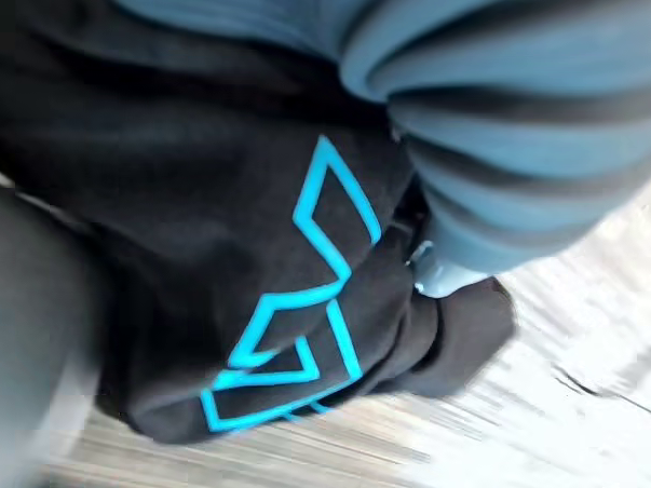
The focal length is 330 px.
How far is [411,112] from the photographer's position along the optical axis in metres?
0.065

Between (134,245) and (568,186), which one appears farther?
(134,245)

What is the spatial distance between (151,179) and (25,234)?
0.040 metres

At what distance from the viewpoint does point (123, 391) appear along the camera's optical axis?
4.22 inches

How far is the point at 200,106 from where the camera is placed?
0.252 ft

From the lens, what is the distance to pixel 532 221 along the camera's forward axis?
7.1 cm

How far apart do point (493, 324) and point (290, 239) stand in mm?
126

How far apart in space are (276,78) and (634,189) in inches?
3.16

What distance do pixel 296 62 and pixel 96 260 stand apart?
0.083m

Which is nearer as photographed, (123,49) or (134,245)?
(123,49)

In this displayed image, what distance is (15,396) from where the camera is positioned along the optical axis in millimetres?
80

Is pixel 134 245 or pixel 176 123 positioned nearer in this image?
pixel 176 123

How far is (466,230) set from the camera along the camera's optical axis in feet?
0.271

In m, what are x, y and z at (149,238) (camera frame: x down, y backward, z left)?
(-0.001, -0.083, 0.044)

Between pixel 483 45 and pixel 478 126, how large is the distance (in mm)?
13

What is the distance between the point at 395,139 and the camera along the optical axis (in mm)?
89

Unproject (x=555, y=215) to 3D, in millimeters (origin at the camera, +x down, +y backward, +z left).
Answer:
(-6, -67, -48)

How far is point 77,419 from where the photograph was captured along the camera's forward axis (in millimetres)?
100

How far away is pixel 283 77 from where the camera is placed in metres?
0.079

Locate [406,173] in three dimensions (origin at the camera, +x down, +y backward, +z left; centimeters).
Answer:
(-2.1, -9.5, -2.4)

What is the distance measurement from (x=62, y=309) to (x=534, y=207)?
0.120 metres
